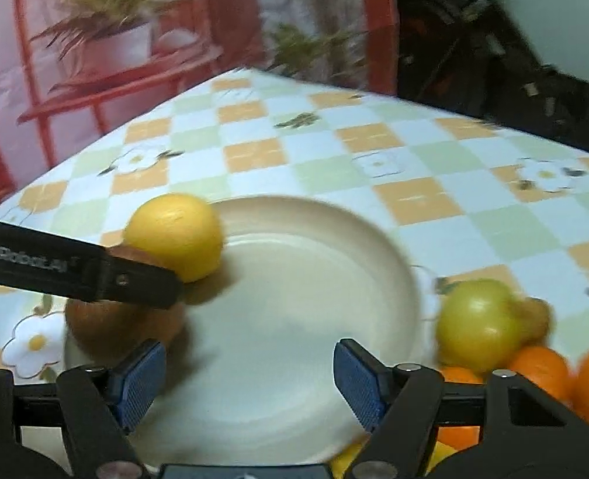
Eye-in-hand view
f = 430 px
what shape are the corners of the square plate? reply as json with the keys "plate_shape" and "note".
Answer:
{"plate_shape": "round", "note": "the plate isn't square, it's round, so it has no corners"}
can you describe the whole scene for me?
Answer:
a table is covered with a checkered cloth in pale green, white and yellow-orange, with some flowers printed on it. a pale plate sits in the middle with a yellow fruit and a reddish-brown one at its left side, and more green, orange and yellow fruit is at the lower right. parts of a dark gripper with blue-grey pads show in the foreground, and there's something red and a potted plant in the background.
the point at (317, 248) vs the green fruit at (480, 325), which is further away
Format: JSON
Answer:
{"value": "point at (317, 248)"}
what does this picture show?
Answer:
a robot gripper is reaching over a plate on a checkered tablecloth, with various fruits on and around the plate.
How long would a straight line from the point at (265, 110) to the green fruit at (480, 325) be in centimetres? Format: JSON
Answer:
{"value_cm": 37}
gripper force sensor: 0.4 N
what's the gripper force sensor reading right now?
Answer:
the gripper force sensor reads 0.4 N.
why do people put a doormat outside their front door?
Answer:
so people can wipe their shoes and keep dirt from getting into the house.
